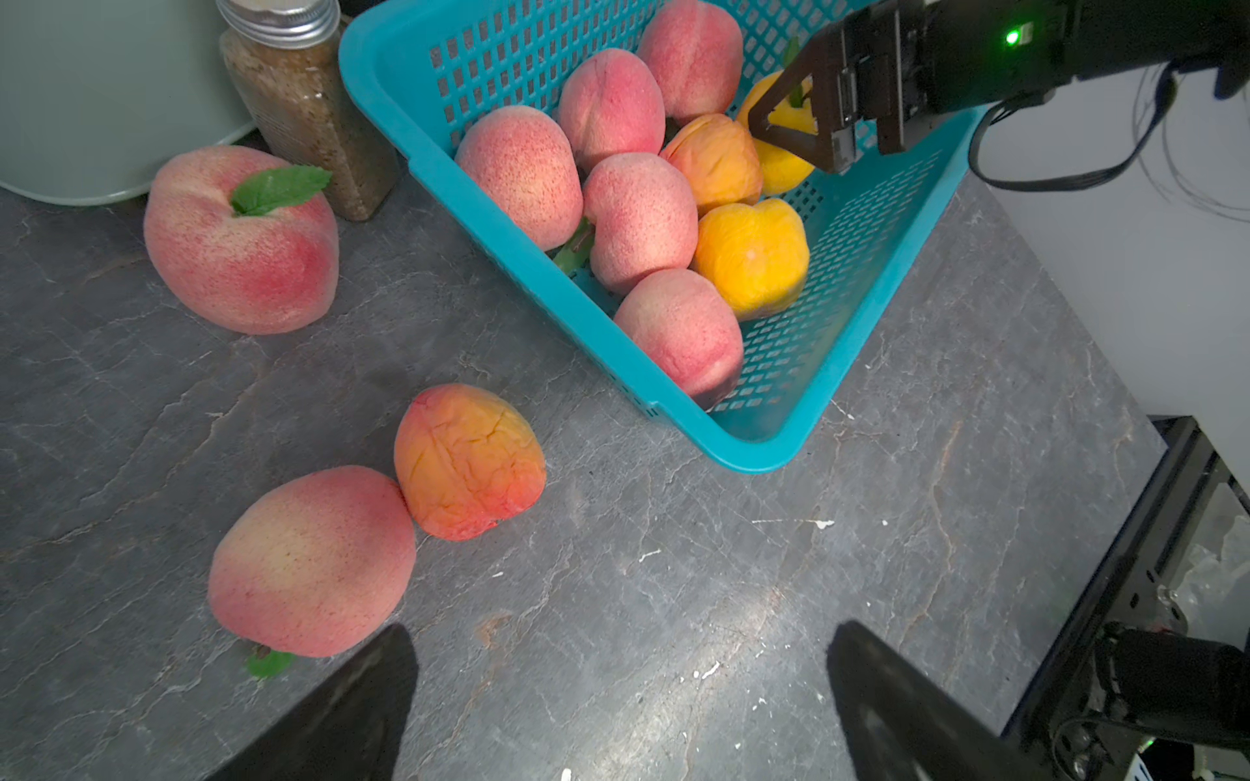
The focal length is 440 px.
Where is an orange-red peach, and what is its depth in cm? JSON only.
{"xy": [469, 463], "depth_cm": 19.6}
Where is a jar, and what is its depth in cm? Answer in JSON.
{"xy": [303, 114], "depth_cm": 20.0}
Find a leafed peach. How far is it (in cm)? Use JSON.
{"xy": [239, 249], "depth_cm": 18.7}
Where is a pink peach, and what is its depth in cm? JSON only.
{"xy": [312, 561], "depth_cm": 16.7}
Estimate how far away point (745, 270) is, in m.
0.269
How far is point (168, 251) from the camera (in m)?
0.182
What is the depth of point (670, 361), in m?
0.231
